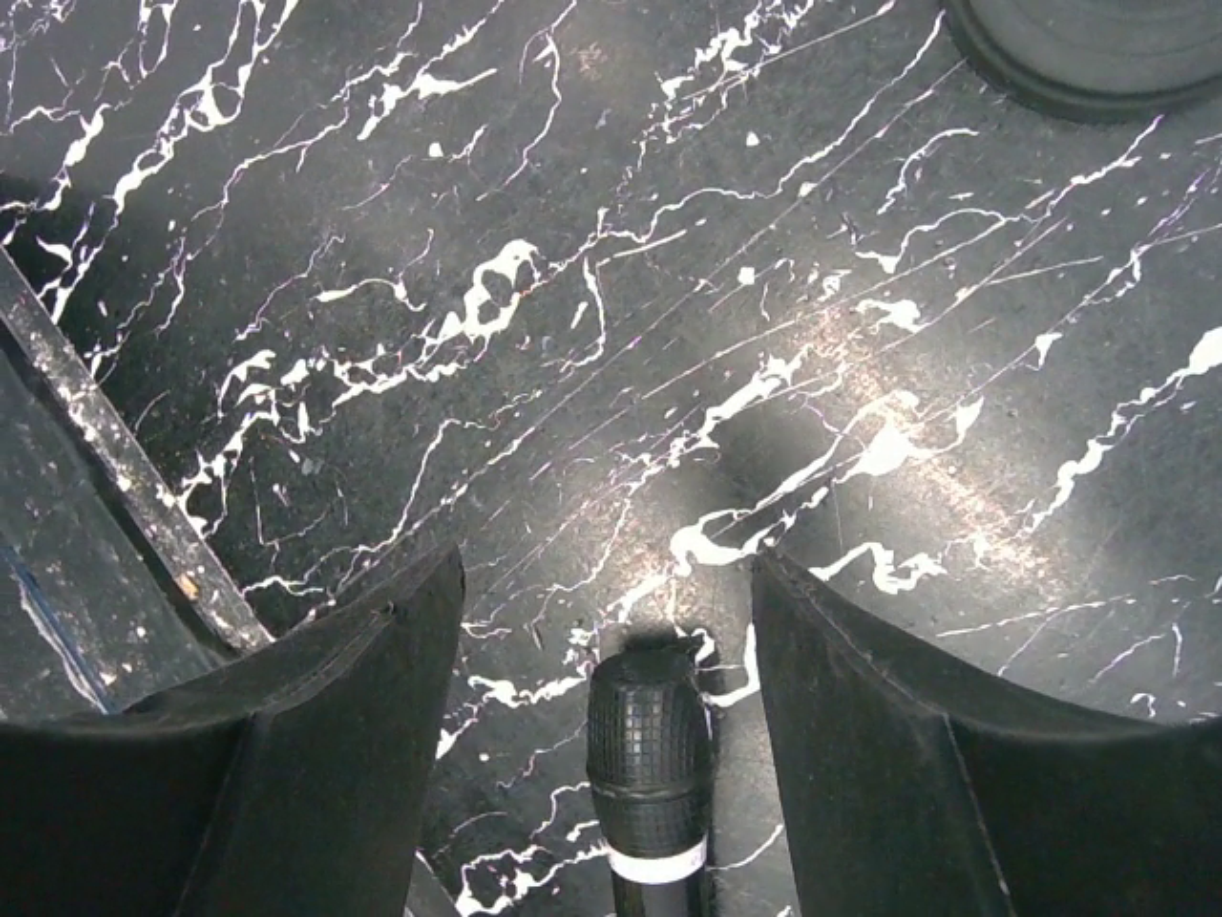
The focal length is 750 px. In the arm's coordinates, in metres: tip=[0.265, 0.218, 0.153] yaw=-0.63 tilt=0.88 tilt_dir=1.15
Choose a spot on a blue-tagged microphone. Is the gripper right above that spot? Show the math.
Blue-tagged microphone: at (652, 749)
Going straight down, the gripper lands at: (698, 514)
Offset right in the picture ≈ -0.010 m
Offset up in the picture ≈ -0.075 m
Picture right, in the arm's axes = (cos(yaw), sin(yaw)) = (cos(-0.63), sin(-0.63)) = (0.808, -0.589)
Picture up, in the arm's axes = (-sin(yaw), cos(yaw)) = (0.589, 0.808)
Move = offset right · picture right + offset up · picture up = -0.010 · (0.808, -0.589) + (-0.075) · (0.589, 0.808) = (-0.052, -0.055) m
Goal = tip + move = (0.265, 0.218) + (-0.052, -0.055) = (0.213, 0.163) m
Length of the move = √((-0.052)² + (-0.055)²) = 0.076 m
Lined up (within 0.02 m)? 0.076 ≥ 0.02, so no
